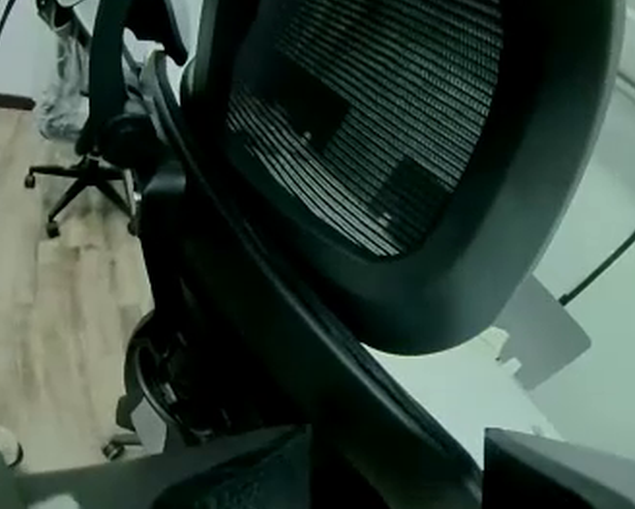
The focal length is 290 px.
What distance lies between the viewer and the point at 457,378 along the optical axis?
1.814ft

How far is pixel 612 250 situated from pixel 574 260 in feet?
0.461

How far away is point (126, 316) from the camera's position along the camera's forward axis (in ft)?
3.455

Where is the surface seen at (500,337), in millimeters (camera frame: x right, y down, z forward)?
(466, 211, 634)

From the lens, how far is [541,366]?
587 mm

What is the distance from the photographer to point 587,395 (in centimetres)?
65.9

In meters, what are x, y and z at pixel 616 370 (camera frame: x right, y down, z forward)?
(0.978, 0.372, 0.597)

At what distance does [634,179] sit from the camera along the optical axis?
60.9 centimetres

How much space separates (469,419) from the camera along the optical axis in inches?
18.73

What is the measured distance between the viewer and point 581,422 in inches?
25.82

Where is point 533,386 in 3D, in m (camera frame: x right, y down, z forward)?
(0.571, 0.353, 0.595)

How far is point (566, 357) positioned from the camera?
54.2 centimetres

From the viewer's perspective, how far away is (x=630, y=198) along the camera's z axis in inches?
24.40

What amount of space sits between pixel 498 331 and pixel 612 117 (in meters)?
0.890

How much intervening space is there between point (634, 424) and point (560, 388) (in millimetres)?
314
